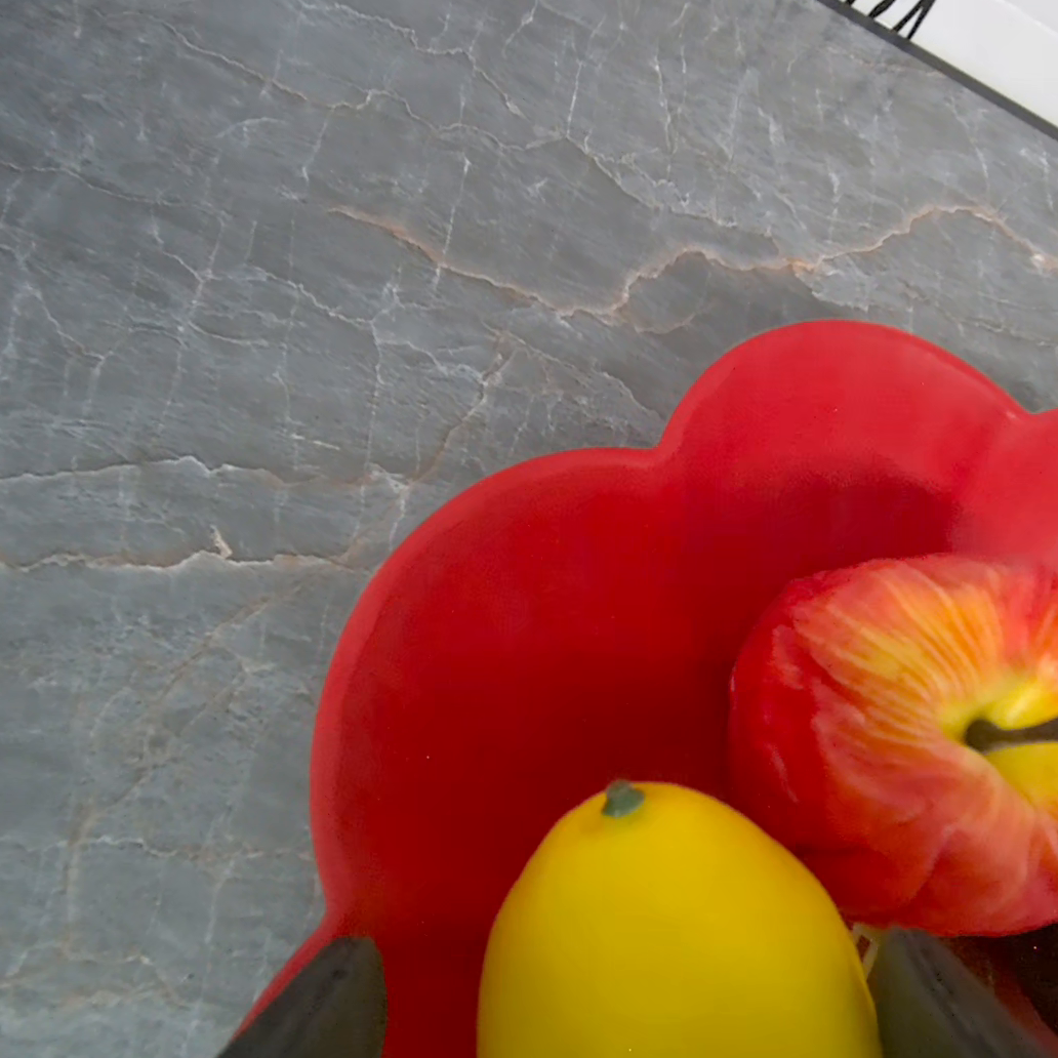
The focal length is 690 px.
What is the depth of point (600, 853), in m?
0.096
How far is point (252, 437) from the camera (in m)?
0.164
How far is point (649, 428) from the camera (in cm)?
18.9
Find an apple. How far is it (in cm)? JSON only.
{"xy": [938, 711], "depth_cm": 10.6}
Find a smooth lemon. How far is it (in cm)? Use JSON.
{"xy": [679, 1045], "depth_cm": 8.2}
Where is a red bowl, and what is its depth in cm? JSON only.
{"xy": [541, 639], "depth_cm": 12.9}
